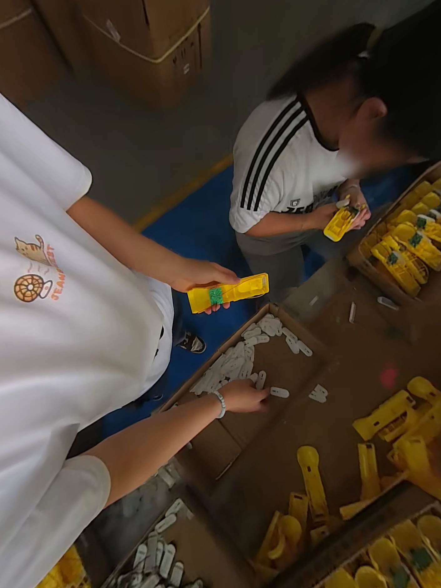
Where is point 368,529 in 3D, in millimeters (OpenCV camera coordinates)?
(281, 447, 431)

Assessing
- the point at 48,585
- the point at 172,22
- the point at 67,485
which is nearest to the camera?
the point at 67,485

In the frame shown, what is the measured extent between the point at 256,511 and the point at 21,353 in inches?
27.82

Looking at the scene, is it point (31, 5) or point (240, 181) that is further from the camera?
point (31, 5)

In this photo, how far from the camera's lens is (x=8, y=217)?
0.185m

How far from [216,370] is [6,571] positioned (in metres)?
0.462

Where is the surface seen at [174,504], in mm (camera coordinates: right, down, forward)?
(-105, 483, 520)

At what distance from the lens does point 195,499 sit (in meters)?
0.511

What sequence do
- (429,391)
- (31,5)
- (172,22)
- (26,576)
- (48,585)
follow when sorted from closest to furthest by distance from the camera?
(26,576) → (48,585) → (429,391) → (172,22) → (31,5)

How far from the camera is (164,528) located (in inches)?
19.88

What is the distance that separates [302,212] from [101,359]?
621mm

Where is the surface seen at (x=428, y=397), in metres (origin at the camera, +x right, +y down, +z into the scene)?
(0.549, 0.272, 0.598)

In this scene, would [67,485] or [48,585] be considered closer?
[67,485]

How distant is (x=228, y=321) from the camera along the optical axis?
4.314ft

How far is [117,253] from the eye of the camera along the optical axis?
368mm

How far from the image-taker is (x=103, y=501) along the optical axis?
0.281 metres

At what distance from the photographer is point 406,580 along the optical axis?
0.395 m

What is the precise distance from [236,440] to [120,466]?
302mm

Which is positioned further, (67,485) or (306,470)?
(306,470)

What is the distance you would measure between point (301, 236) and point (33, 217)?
30.80 inches

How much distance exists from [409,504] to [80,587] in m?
0.682

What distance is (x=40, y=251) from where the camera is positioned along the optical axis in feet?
0.697

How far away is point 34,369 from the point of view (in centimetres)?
19.3
